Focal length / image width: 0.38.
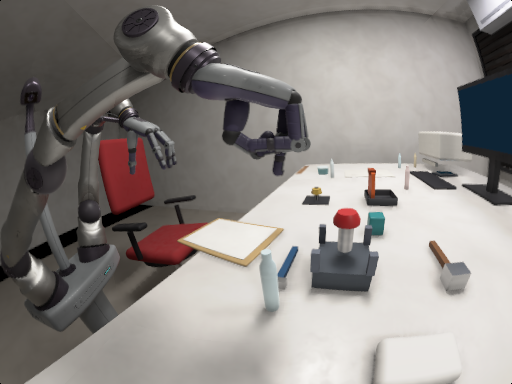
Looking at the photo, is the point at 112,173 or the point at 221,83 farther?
the point at 112,173

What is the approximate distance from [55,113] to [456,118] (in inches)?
132.13

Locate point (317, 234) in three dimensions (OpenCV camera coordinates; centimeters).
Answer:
(19.0, 13.1, 56.4)

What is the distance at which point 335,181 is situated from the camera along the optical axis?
3.831 ft

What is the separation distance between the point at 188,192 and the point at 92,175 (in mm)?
3151

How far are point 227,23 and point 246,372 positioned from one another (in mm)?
3255

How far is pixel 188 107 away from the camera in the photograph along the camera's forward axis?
10.192 ft

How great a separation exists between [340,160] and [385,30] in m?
2.033

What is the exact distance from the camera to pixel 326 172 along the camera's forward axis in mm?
1401

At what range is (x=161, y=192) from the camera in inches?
160.00

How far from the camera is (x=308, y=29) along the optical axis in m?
1.931

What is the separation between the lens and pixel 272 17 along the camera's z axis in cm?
193.4

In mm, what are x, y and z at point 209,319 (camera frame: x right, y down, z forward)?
(-86, 237, 296)

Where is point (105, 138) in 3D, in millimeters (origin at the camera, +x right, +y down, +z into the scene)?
(-4099, -1457, 3972)

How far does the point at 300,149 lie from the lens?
0.665ft

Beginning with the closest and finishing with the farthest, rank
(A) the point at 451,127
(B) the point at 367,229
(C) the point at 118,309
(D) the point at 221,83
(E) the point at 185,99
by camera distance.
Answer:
(D) the point at 221,83
(B) the point at 367,229
(C) the point at 118,309
(A) the point at 451,127
(E) the point at 185,99

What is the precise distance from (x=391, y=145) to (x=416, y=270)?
2.303 meters

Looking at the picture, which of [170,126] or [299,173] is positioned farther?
[170,126]

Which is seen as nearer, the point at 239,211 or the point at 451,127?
the point at 451,127

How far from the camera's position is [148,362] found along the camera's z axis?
0.188 m

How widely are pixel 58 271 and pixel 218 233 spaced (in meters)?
0.713

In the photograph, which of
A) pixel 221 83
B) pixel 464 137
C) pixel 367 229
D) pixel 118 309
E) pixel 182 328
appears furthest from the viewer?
pixel 118 309

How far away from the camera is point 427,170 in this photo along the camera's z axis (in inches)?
45.69
